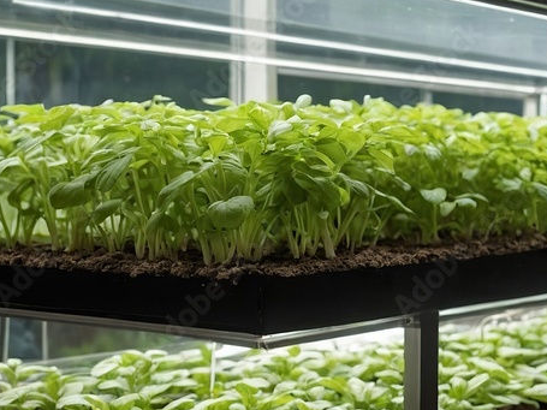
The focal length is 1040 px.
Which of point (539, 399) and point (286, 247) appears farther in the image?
point (539, 399)

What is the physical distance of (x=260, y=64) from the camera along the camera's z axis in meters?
2.74

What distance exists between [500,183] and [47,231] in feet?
4.10

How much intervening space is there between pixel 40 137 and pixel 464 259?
3.39 ft

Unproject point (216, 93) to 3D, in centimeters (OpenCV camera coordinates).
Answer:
(-19, -39, 364)

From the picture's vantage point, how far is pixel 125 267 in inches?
88.9

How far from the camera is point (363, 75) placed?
3.46m

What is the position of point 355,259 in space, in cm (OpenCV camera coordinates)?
(18, 12, 224)

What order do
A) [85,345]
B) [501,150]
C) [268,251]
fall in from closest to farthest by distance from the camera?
[268,251]
[501,150]
[85,345]

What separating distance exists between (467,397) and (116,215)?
1.10 m

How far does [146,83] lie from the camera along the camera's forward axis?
12.6ft

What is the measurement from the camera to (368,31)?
9.09 feet

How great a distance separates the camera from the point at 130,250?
96.5 inches

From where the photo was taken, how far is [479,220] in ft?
9.02

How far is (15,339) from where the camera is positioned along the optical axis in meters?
4.24

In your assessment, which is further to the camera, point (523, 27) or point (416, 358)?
point (523, 27)

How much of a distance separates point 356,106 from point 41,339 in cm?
204

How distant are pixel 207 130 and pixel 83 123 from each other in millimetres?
385

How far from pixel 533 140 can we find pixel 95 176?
1.43 meters

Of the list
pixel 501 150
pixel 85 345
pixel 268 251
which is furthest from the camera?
pixel 85 345

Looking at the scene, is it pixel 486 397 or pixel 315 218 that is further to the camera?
pixel 486 397

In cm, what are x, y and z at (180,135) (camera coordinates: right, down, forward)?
(-20, -15, 230)

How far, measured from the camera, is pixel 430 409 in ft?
7.55
